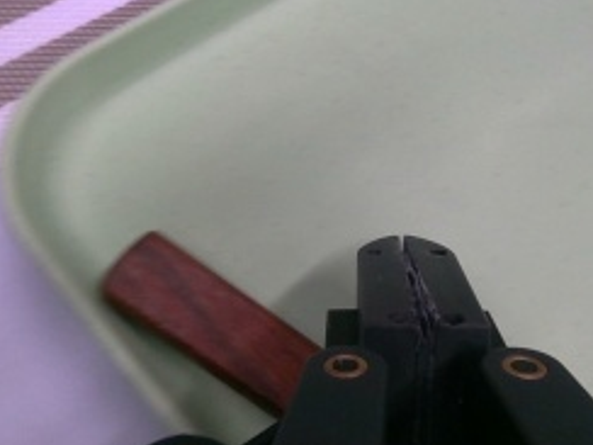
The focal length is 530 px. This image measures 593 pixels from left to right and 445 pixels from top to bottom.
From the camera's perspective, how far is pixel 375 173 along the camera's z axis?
130mm

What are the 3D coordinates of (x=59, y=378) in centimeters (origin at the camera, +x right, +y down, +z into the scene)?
(-4.7, 3.1, 11.0)

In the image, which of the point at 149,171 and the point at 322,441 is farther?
the point at 149,171

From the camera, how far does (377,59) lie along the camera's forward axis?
0.478ft

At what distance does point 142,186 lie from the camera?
0.416ft

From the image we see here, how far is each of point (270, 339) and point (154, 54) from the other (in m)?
0.079

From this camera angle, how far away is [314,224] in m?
0.123

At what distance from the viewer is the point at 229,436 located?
10.2 cm

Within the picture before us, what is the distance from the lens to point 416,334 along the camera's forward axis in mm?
72

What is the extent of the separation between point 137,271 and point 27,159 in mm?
37

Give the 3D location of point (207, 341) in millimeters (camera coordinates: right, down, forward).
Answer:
(-17, 23, 105)

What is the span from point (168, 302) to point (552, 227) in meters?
0.091

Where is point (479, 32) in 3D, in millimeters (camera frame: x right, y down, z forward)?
(54, -55, 151)

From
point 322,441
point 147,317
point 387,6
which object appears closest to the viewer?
point 322,441

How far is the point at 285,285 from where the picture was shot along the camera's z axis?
0.383 feet

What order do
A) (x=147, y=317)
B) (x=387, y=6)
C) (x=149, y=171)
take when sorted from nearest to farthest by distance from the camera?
(x=147, y=317)
(x=149, y=171)
(x=387, y=6)

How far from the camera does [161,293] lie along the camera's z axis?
10.9cm

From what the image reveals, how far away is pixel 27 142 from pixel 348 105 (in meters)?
0.075

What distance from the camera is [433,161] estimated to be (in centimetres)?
13.2

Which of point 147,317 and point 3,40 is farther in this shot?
point 3,40

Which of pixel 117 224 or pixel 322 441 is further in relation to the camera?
pixel 117 224

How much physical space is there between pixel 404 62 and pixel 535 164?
1.79 inches

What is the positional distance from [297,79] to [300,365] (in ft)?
0.258
